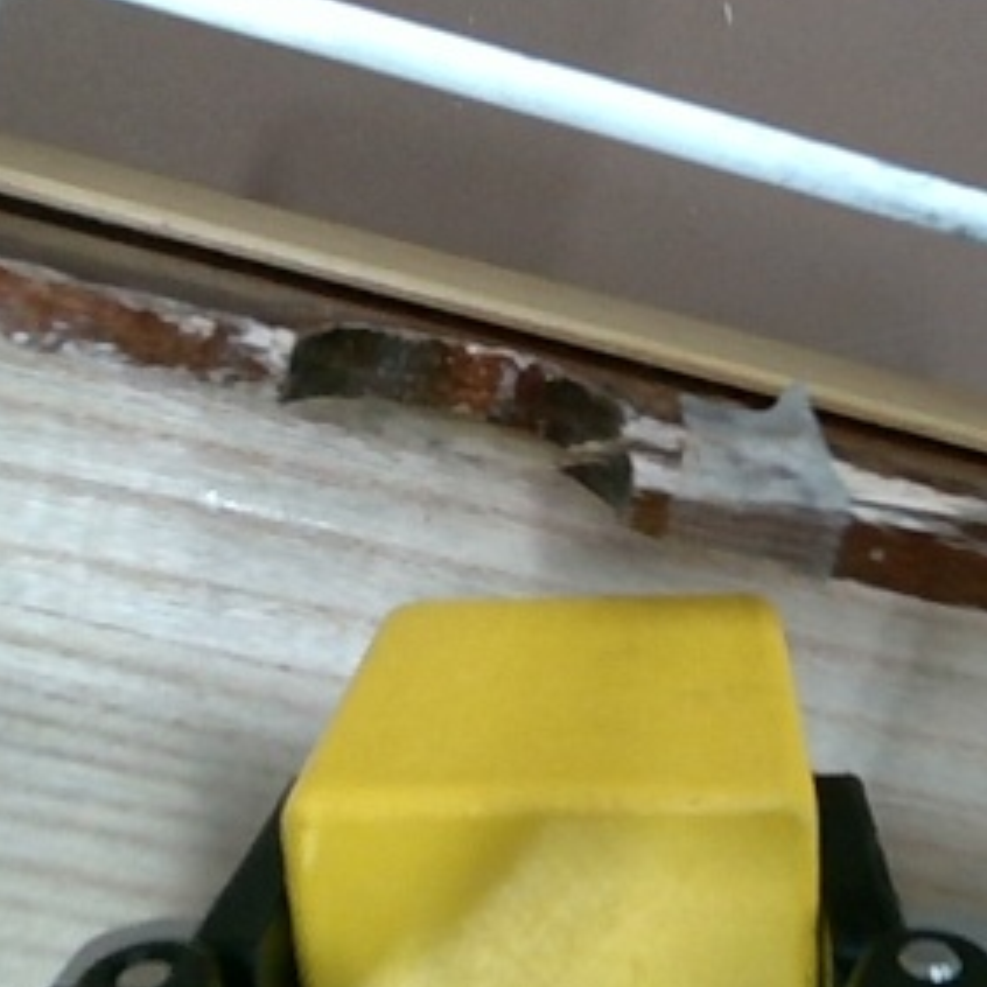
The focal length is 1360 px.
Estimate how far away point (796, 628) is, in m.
0.228
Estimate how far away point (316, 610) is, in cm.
22.0
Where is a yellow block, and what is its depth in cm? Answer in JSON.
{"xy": [551, 883], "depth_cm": 12.8}
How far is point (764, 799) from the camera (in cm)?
12.6
